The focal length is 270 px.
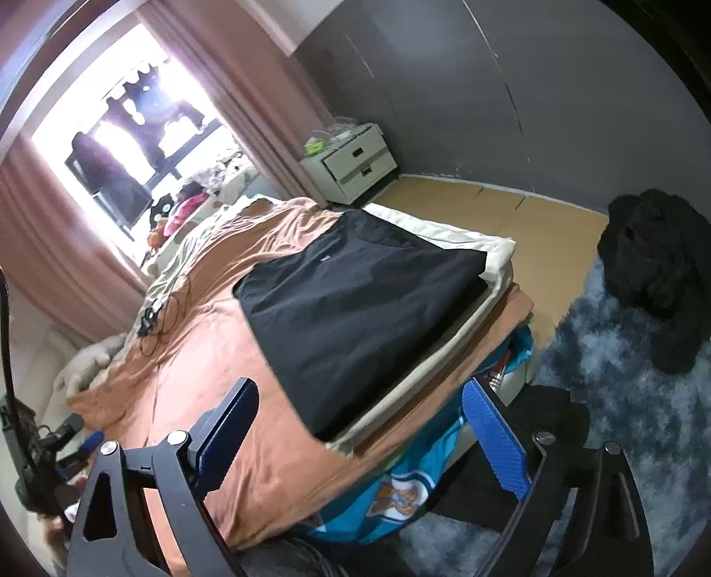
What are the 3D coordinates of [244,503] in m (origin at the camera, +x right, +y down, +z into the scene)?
(-0.157, 0.270, 0.280)

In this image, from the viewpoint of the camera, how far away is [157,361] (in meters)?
0.788

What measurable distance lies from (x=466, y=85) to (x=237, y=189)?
1.455 m

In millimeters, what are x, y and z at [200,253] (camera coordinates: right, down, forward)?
(-650, -216, 976)

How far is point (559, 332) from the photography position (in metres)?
0.577

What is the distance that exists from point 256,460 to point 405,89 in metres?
1.450

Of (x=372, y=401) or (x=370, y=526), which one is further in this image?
(x=370, y=526)

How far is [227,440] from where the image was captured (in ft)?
0.267

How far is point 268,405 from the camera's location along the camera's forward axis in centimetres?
37.7

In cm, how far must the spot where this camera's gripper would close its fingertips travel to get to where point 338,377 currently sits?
11.1

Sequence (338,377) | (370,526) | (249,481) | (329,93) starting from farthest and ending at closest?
(329,93)
(370,526)
(249,481)
(338,377)

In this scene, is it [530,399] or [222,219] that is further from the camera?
[222,219]

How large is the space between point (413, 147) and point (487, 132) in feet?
1.678

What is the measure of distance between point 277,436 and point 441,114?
1323 mm

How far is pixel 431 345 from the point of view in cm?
26.9

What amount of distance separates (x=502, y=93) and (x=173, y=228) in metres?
2.032

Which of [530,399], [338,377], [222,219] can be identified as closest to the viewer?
[338,377]

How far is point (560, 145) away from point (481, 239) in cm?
82.0

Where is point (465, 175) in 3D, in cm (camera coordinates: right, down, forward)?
(53.3, -65.6, 119.4)

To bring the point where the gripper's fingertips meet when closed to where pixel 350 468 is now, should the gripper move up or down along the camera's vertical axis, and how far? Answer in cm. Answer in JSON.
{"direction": "down", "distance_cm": 14.8}

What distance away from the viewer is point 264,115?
1.311 meters

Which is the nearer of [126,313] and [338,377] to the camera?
[338,377]

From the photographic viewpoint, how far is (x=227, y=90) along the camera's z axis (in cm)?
111.3

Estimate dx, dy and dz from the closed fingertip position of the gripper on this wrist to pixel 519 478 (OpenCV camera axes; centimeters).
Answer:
(4.6, 1.4, -7.1)

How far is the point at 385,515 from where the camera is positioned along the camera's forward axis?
375mm

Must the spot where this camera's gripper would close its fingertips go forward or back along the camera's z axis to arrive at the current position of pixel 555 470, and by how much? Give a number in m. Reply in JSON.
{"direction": "back", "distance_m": 0.077}

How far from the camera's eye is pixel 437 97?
0.914 metres
